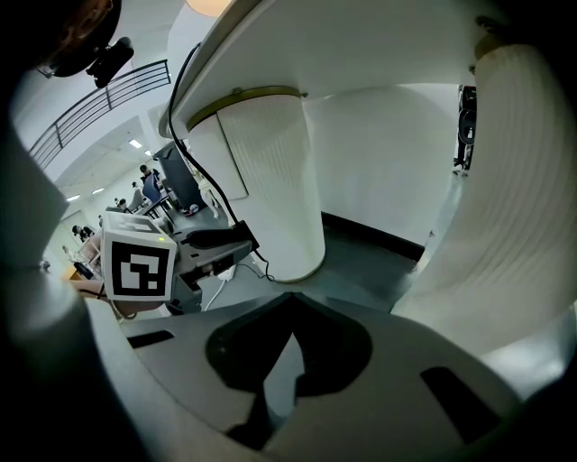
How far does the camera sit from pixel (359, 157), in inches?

20.2 in

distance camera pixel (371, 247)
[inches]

27.5 in

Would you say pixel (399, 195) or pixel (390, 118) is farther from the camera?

pixel (399, 195)

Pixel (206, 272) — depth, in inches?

6.0 in

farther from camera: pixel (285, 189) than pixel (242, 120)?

yes

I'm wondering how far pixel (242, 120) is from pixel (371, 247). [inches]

31.5 in

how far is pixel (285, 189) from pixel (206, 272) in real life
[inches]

11.9 in

